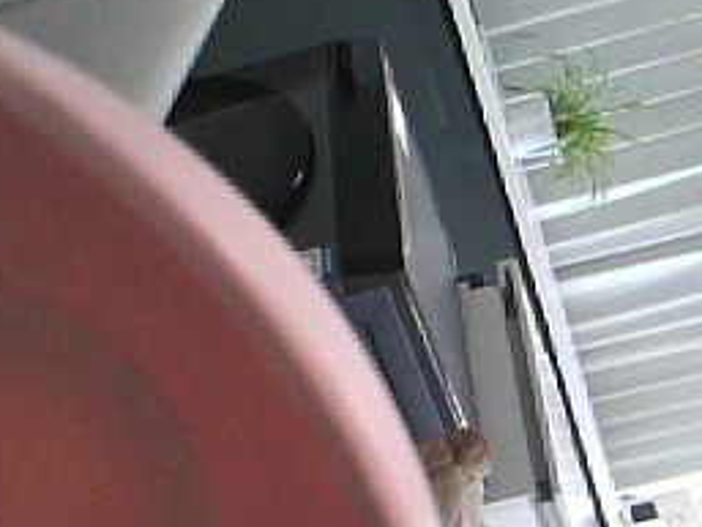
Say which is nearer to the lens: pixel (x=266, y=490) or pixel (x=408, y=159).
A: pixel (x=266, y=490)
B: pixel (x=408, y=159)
A
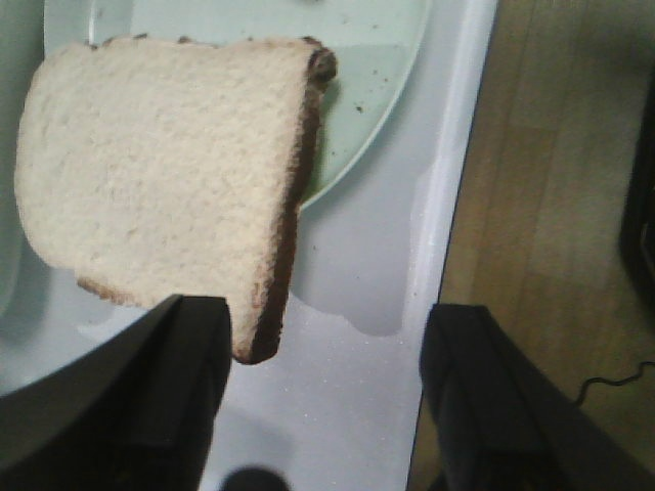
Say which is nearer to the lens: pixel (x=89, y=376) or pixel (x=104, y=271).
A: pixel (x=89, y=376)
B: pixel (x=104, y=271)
A
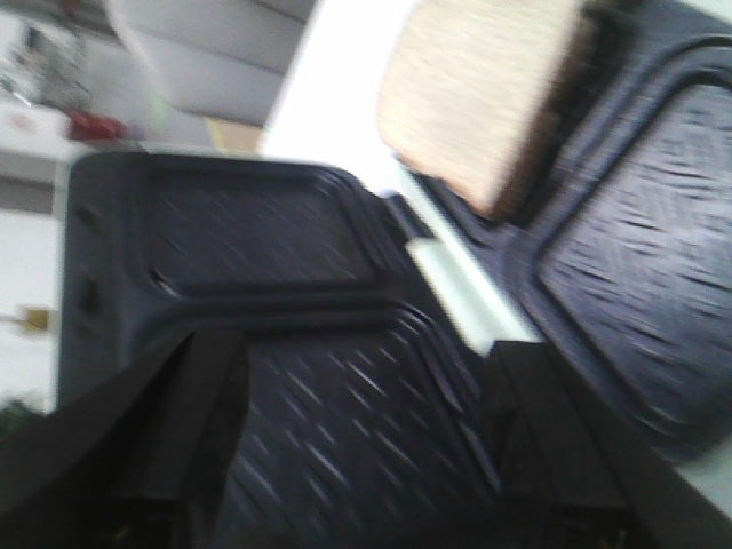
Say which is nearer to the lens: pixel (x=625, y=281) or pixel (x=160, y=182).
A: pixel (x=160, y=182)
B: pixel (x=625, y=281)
B
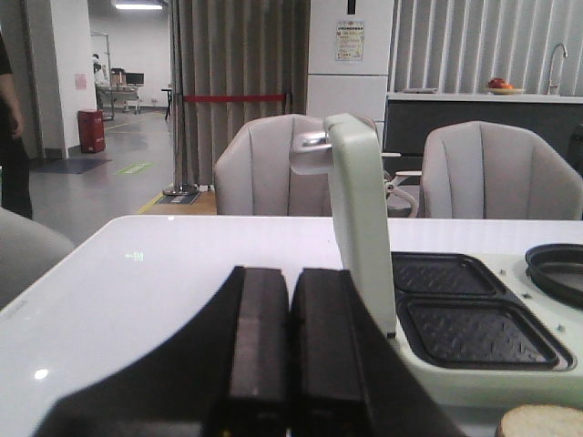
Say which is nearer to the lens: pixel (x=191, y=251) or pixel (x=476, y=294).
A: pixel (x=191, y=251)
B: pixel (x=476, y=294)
B
